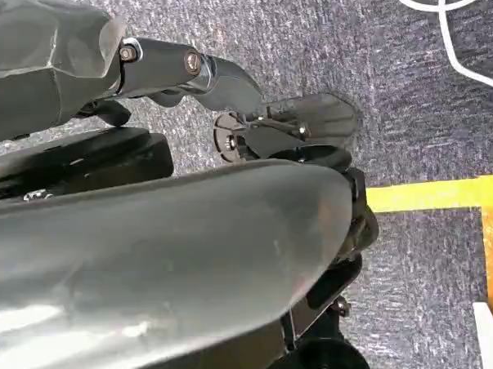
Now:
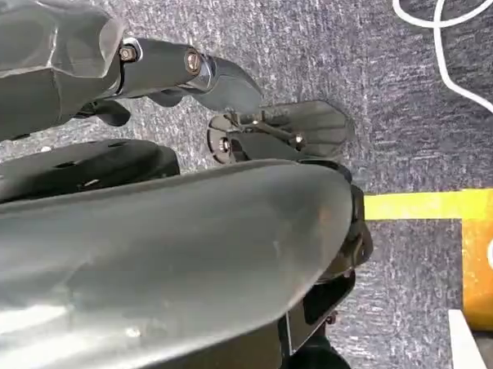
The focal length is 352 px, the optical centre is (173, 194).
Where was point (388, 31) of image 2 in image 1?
[391, 18]
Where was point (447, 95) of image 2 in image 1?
[457, 80]
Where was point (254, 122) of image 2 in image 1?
[260, 119]
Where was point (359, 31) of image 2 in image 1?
[361, 21]
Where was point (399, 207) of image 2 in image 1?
[413, 198]
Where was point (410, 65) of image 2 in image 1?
[416, 52]
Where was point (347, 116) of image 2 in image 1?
[355, 107]
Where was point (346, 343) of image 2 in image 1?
[366, 341]
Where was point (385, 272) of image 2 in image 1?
[403, 265]
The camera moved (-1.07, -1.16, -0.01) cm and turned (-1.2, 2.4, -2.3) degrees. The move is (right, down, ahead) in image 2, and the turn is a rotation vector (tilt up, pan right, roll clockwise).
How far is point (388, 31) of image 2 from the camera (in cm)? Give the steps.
Match in image 1: (391, 18)
Lens distortion: small
With the camera's turn undone = (391, 18) rotated by (1.2, -2.4, 2.3) degrees = (380, 22)
Shift in y = 22 - 31 = -9 px, too small to triangulate
Depth: about 47.6 cm
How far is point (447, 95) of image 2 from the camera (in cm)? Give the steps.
Match in image 1: (457, 80)
Lens distortion: too large to triangulate
Depth: about 46.8 cm
